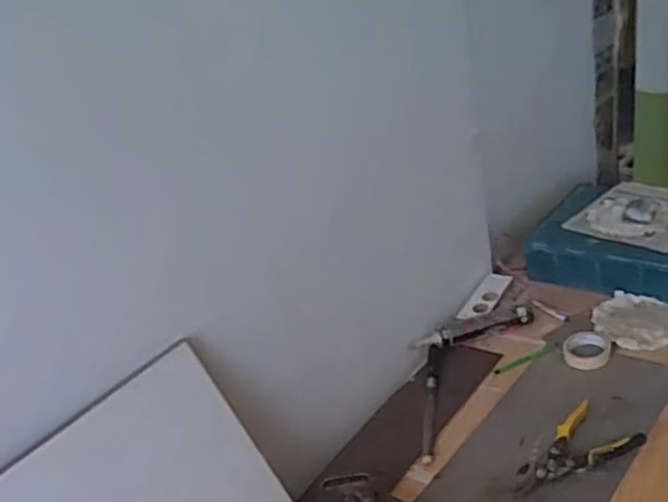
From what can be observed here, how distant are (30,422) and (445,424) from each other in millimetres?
643

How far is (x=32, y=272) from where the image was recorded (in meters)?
1.024

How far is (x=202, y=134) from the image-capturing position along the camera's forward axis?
1.179 metres

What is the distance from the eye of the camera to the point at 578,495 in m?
1.082

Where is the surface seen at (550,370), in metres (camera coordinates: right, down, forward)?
(0.427, 0.232, 1.385)

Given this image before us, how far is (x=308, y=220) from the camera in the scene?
51.26 inches

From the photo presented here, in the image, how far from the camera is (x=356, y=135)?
137.6 centimetres

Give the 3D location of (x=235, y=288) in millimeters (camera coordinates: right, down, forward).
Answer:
(-143, 67, 1235)

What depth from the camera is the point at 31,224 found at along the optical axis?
1.013m

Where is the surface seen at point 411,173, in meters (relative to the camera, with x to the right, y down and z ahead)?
(0.160, -0.142, 1.469)

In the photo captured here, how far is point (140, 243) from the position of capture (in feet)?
3.777

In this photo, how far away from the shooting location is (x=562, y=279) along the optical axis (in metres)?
1.598

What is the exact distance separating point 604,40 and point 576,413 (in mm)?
1268

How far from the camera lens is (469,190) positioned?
5.217 ft

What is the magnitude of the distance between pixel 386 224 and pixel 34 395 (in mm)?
667
